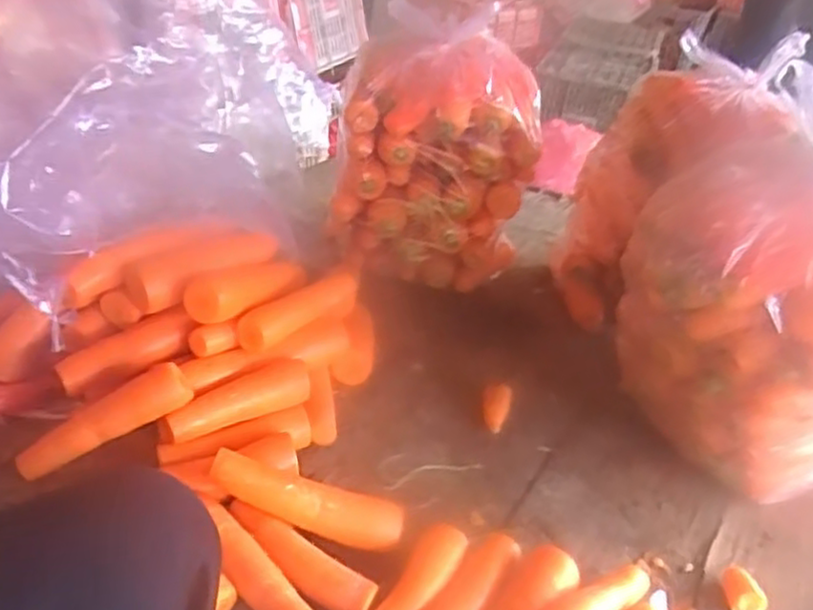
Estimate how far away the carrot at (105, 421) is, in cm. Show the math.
Edge pixels: (15, 463), (185, 378)
True size ≈ 17.4 cm
Size in pixels = √((185 - 15)² + (463 - 378)²) = 190 px
Focal length ≈ 720 px
Distance = focal length · true size / size in pixels = 720 · 17.4 / 190 = 65.9 cm
